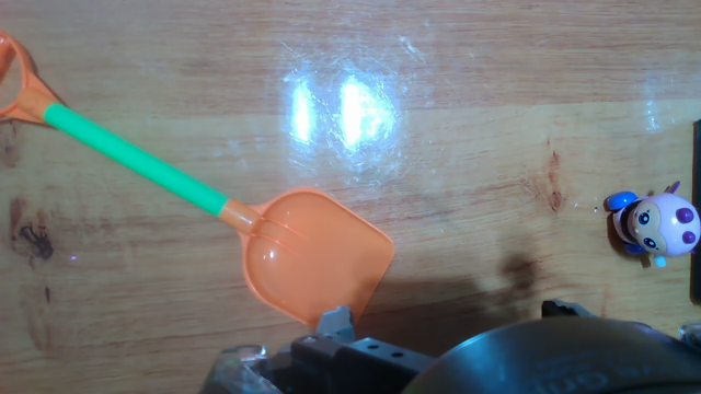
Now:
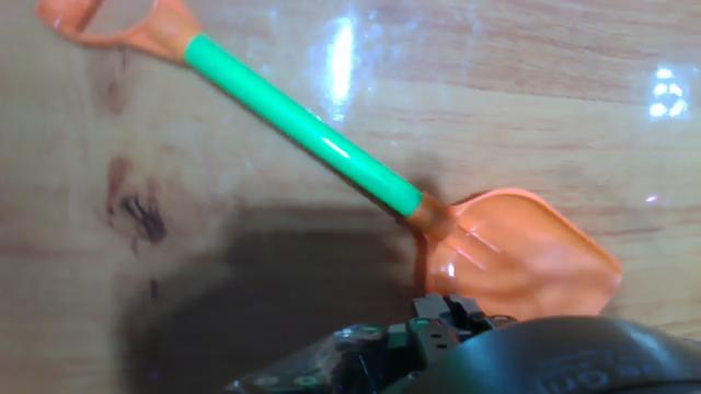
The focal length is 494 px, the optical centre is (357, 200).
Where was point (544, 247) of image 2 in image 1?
[339, 233]
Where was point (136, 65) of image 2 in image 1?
[23, 131]
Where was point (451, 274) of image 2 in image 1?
[272, 261]
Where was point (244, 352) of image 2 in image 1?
[120, 343]
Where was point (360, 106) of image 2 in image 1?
[188, 139]
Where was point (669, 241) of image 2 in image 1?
[466, 220]
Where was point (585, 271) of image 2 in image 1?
[370, 249]
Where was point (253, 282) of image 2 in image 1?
[121, 285]
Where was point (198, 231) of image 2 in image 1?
[76, 248]
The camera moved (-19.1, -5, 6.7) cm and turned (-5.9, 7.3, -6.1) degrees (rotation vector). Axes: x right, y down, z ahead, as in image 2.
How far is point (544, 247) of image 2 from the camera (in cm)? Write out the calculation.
Same point in image 1: (339, 233)
Lens distortion: small
With the camera's turn undone = (339, 233) rotated by (5.9, -7.3, 6.1) degrees = (275, 177)
Parallax in x = 275 - 544 = -269 px
Pixels from centre = 275 - 357 = -82 px
Depth = (focal length * move right - pixels from centre * move ahead) / parallax = (494 * (-19.1) - (-82) * 6.7) / (-269) = (-9435.4 - (-549.4)) / (-269) = -8886 / (-269) = 33.0 cm
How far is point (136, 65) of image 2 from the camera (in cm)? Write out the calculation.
Same point in image 1: (23, 131)
Lens distortion: small
With the camera's turn undone = (23, 131) rotated by (5.9, -7.3, 6.1) degrees = (-75, 24)
Parallax in x = -75 - 136 = -211 px
Pixels from centre = -75 - 357 = -432 px
Depth = (focal length * move right - pixels from centre * move ahead) / parallax = (494 * (-19.1) - (-432) * 6.7) / (-211) = (-9435.4 - (-2894.4)) / (-211) = -6541 / (-211) = 31.0 cm
